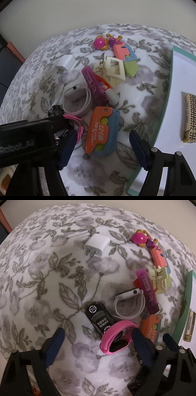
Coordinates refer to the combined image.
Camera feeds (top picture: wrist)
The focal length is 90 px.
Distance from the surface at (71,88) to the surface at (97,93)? Approximately 4.7 centimeters
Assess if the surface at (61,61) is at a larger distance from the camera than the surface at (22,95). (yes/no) No
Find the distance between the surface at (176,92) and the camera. Approximately 12.2 centimeters
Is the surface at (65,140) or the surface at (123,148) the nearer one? The surface at (65,140)
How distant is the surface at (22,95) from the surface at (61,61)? Approximately 22.4 centimeters
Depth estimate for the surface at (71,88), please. Approximately 15.5 centimeters
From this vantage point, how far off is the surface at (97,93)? Approximately 14.2 centimeters
